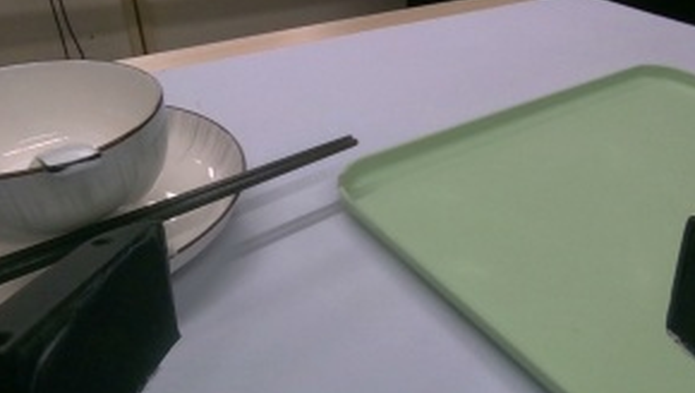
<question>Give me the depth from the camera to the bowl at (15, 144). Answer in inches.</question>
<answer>About 10.9 inches</answer>
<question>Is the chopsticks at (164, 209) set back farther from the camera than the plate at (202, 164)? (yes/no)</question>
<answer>No</answer>
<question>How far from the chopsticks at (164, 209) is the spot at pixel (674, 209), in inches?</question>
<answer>About 11.5 inches</answer>
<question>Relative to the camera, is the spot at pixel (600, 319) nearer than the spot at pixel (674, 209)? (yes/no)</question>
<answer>Yes</answer>
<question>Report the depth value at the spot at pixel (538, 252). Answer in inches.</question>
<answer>About 10.8 inches</answer>
